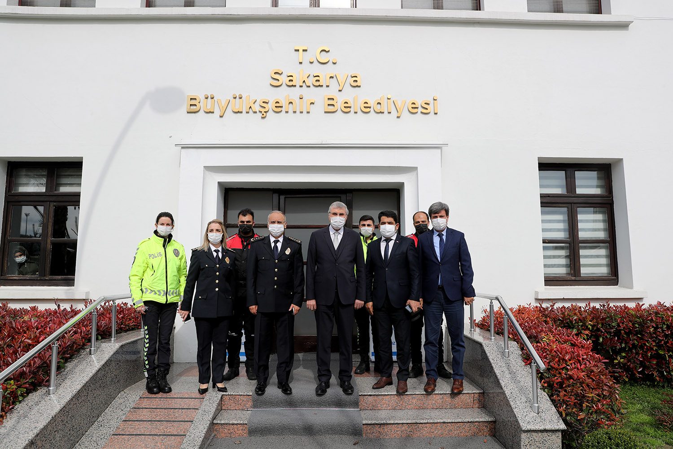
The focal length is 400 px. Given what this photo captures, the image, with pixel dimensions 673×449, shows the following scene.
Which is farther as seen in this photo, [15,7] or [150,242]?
[15,7]

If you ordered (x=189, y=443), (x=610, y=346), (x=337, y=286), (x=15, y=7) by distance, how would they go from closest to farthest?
(x=189, y=443), (x=337, y=286), (x=610, y=346), (x=15, y=7)

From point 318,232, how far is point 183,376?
111 inches

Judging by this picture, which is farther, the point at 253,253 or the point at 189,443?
the point at 253,253

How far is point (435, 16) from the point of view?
6922 millimetres

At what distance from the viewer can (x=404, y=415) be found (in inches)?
177

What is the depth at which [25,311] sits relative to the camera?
237 inches

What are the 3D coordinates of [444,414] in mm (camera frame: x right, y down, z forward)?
(1218, 2139, 4551)

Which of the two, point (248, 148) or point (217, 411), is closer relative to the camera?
point (217, 411)

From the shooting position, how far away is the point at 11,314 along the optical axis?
5918 millimetres

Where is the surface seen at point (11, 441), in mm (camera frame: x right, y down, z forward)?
(-2693, 1794, 3342)

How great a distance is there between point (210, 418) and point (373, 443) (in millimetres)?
1731

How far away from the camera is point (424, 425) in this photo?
4.36m

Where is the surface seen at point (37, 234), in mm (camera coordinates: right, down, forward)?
(-5194, 168, 7016)

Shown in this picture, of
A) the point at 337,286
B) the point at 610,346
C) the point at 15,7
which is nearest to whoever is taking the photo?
the point at 337,286

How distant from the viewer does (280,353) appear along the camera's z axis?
4750 mm

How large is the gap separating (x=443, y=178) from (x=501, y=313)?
2.34 meters

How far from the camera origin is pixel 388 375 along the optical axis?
16.0ft

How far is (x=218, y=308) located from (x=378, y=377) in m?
2.26

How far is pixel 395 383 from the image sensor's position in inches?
200

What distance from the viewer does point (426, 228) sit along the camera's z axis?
5496 mm

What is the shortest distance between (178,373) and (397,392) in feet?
10.3

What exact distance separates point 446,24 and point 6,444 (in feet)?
26.2
